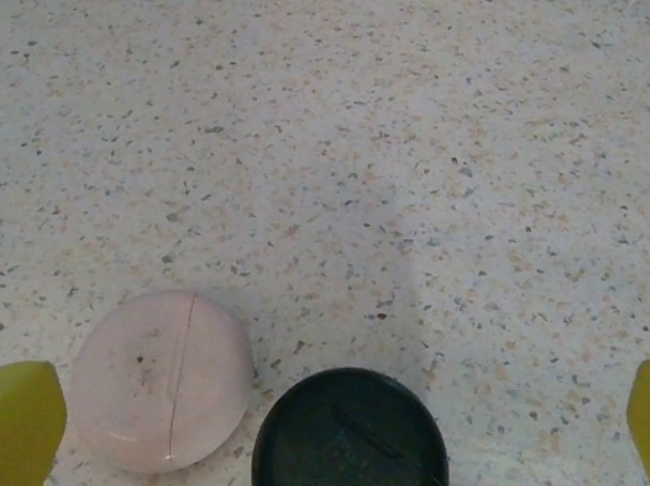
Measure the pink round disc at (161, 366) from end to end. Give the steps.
True size ≈ 4.8 cm
Opposite edges: (161, 291), (161, 472)
Size in the image = 472 - 291 = 181 px
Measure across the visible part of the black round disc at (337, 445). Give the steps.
True size ≈ 4.8 cm
Opposite edges: (254, 445), (444, 445)
Size in the image = 444 - 254 = 190 px
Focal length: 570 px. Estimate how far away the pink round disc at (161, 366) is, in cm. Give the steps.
Depth = focal length * true size / size in the image = 570 * 4.8 / 181 = 15.1 cm
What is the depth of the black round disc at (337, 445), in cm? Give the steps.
Depth = focal length * true size / size in the image = 570 * 4.8 / 190 = 14.4 cm
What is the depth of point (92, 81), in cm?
25.1
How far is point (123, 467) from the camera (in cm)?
14.5
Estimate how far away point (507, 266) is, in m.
0.194
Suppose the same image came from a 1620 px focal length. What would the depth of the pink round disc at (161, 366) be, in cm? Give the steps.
Depth = focal length * true size / size in the image = 1620 * 4.8 / 181 = 43.0 cm
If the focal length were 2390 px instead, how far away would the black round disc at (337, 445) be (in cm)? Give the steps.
Depth = focal length * true size / size in the image = 2390 * 4.8 / 190 = 60.4 cm
